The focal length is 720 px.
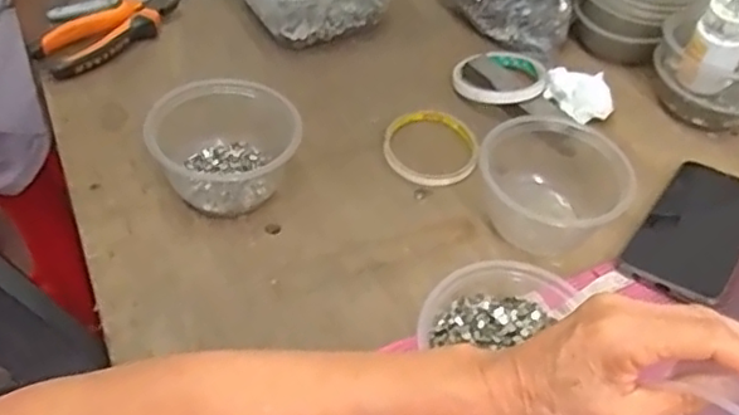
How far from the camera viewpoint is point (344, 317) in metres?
0.515

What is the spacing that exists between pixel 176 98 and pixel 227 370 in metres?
0.278

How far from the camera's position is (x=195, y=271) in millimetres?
536

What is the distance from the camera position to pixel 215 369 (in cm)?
35.4

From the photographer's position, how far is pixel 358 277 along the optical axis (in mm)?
539

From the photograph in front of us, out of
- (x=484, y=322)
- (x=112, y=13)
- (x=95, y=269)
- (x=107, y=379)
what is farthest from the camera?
(x=112, y=13)

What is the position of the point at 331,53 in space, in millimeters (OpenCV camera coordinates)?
(-38, -154, 722)

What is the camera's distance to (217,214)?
0.561 metres

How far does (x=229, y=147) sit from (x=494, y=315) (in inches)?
10.59

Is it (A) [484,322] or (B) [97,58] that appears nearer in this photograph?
(A) [484,322]

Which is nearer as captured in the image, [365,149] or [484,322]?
[484,322]

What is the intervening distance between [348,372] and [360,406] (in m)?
0.018

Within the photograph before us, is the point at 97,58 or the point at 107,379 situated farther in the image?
the point at 97,58

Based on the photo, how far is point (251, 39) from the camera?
2.391 feet

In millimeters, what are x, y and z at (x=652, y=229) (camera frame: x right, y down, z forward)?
(284, 22, 730)

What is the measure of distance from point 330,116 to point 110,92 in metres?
0.202

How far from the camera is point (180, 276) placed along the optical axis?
1.744 feet

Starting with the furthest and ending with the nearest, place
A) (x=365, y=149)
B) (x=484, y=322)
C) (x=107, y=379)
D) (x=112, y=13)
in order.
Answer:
(x=112, y=13) > (x=365, y=149) > (x=484, y=322) > (x=107, y=379)

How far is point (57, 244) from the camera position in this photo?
105.8cm

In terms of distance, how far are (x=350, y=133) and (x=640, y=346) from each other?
0.350 m

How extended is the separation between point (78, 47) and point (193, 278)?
0.915 feet

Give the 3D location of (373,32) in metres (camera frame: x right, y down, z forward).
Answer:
(0.004, -0.179, 0.738)

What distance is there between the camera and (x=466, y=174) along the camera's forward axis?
24.39 inches
